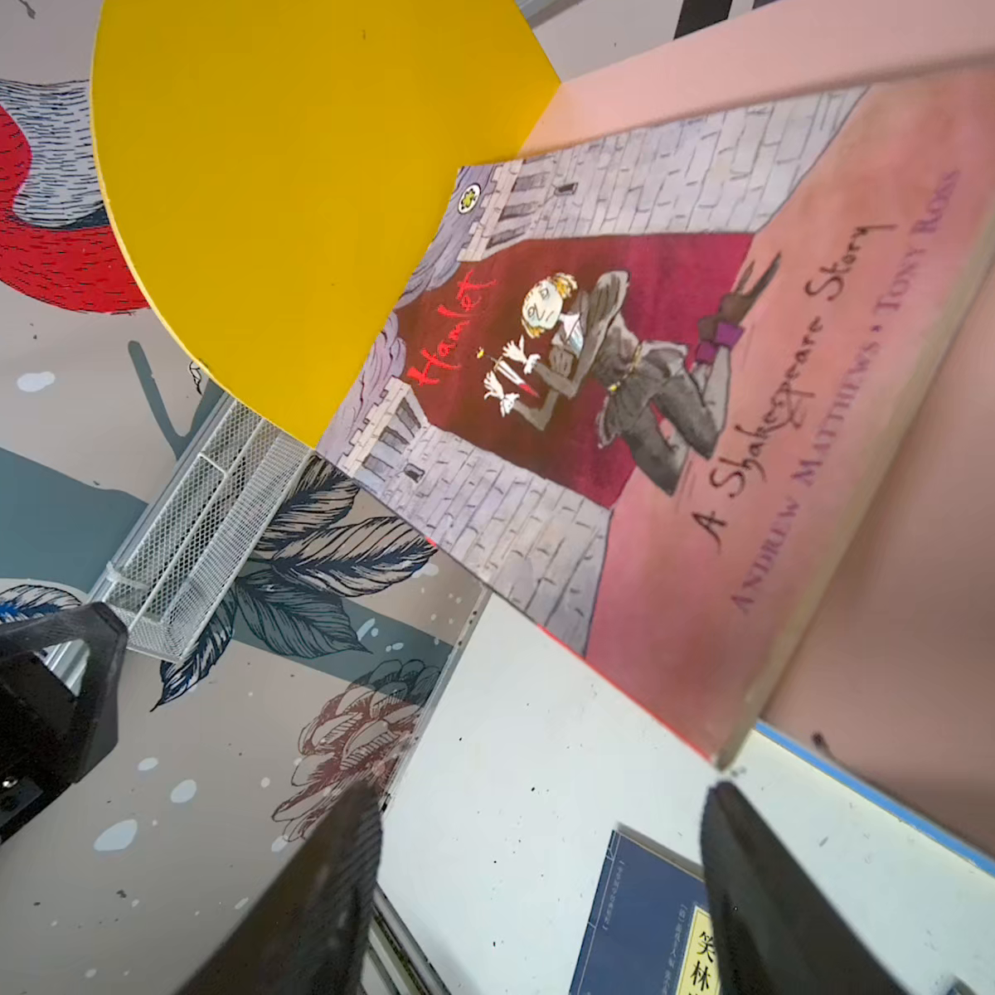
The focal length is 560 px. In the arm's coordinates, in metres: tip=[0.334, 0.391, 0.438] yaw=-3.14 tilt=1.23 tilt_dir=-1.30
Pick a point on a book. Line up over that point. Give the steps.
Book: at (629, 409)
Spot straight below the gripper: (924, 917)
Gap right in the image ≈ 0.025 m, after correcting for the viewing angle (in raw pixels, the point is left of the landing spot)
Gap up in the image ≈ 0.077 m
Image right, in the arm's axes = (cos(yaw), sin(yaw)) = (cos(-3.14), sin(-3.14)) = (-1.000, -0.002)
Image up, in the arm's axes = (-sin(yaw), cos(yaw)) = (0.002, -1.000)
Move = gap right × image right + gap up × image up = 0.025 × (-1.000, -0.002) + 0.077 × (0.002, -1.000) = (-0.025, -0.077) m
Goal = tip + move = (0.334, 0.391) + (-0.025, -0.077) = (0.309, 0.314) m
Length of the move = √((-0.025)² + (-0.077)²) = 0.081 m
Lined up to begin with (within 0.02 m)? 0.081 ≥ 0.02, so no
